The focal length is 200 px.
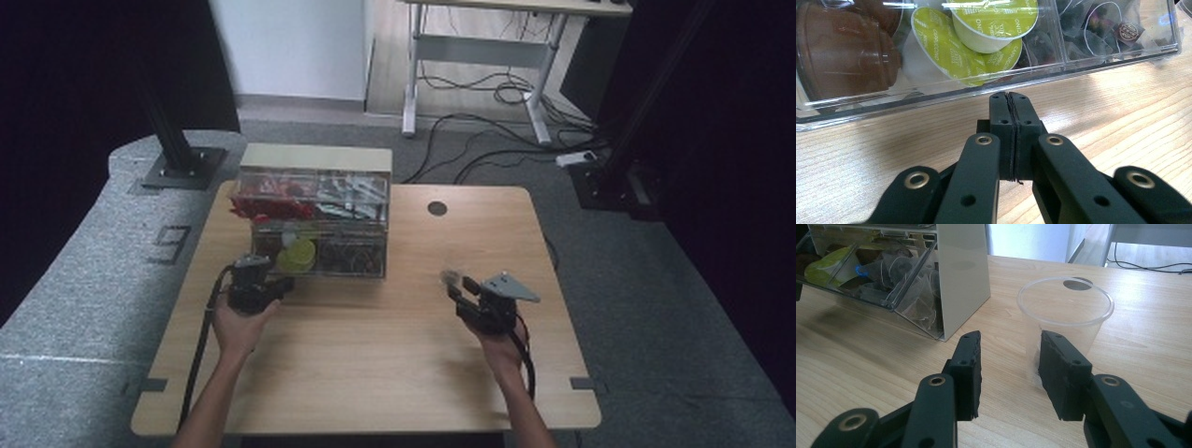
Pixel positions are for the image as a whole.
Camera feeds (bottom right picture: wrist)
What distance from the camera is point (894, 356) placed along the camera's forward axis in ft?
0.841

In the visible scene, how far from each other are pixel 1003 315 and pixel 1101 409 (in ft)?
0.819

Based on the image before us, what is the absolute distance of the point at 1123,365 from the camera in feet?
0.711

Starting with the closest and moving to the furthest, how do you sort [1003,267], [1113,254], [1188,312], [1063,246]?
1. [1188,312]
2. [1003,267]
3. [1063,246]
4. [1113,254]

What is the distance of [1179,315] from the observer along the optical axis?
0.272 meters

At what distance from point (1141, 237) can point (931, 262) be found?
1.692 m

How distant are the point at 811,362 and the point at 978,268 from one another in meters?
0.251

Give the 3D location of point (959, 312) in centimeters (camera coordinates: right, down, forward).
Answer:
(-4.7, -3.2, 27.6)

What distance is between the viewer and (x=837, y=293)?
0.230 metres

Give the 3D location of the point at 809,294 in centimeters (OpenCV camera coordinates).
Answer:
(-37.5, -8.4, 41.1)

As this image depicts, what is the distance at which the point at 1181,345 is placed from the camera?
231mm

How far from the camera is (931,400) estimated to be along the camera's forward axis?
0.061 meters

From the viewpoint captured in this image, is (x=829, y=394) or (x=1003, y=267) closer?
(x=829, y=394)

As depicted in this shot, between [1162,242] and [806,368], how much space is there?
6.164 ft

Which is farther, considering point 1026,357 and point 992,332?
point 992,332

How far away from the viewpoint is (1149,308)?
28.8cm

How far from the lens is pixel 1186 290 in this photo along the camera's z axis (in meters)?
0.314

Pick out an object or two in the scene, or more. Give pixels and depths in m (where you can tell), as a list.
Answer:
- empty clear plastic cup [1064,312]
- beige side wall [963,270]: 0.261 m
